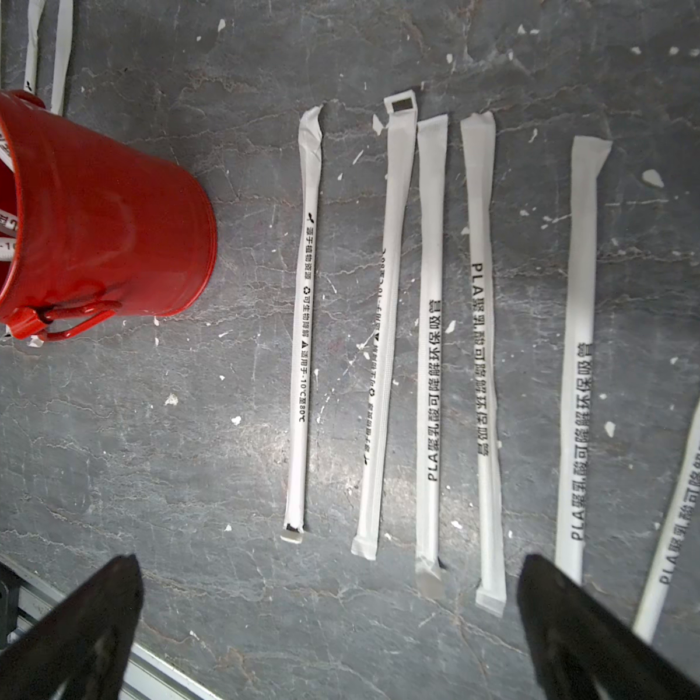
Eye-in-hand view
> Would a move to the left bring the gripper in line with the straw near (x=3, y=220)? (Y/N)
Y
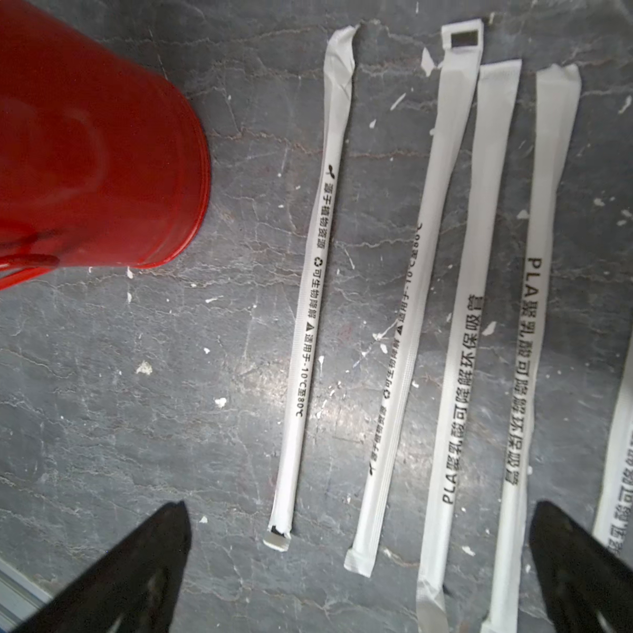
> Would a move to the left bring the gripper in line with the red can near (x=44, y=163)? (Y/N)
Y
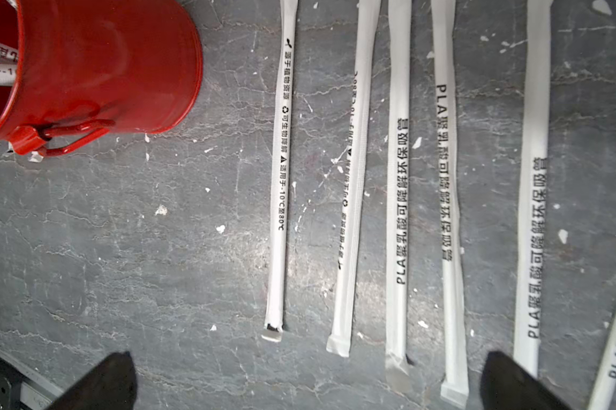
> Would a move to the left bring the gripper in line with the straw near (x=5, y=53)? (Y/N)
Y
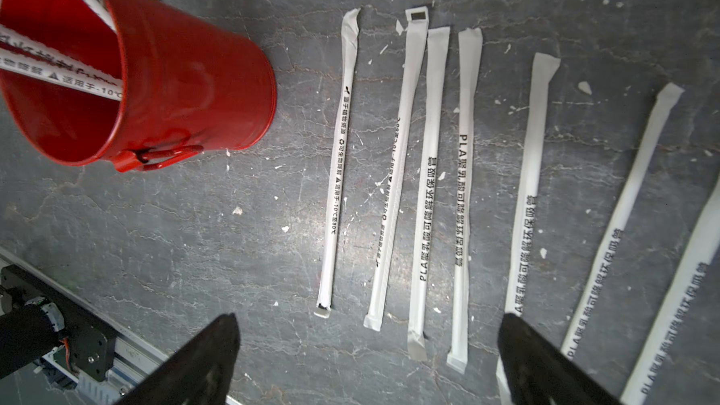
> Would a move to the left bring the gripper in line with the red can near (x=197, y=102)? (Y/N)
Y
